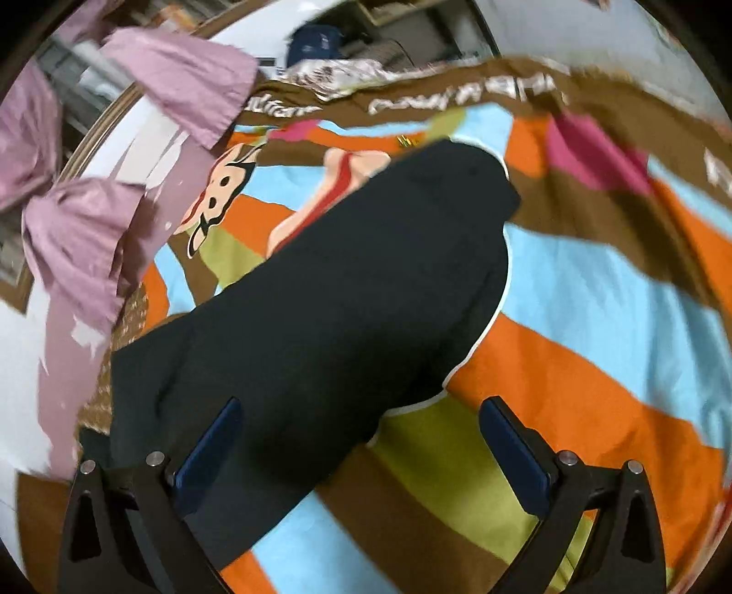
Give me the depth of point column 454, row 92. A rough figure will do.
12in

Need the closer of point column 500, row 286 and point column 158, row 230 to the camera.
point column 500, row 286

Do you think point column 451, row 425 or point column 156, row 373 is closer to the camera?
point column 451, row 425

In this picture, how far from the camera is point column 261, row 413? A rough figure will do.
7in

